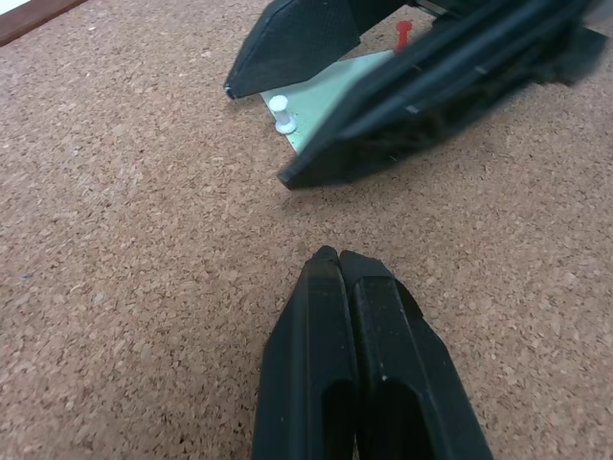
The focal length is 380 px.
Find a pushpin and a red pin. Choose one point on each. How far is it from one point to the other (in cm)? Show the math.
Pushpin: pixel (285, 125), depth ≈ 13.4 cm
Red pin: pixel (403, 28), depth ≈ 15.7 cm
Gap across the image ≈ 6.7 cm
Depth gap = 15.7 − 13.4 = 2.3 cm
Straight-line distance = √(gap across the image² + depth gap²) = √(6.7² + 2.3²) = 7.1 cm
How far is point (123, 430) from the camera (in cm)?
8.4
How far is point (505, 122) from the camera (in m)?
0.143
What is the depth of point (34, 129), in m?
0.135
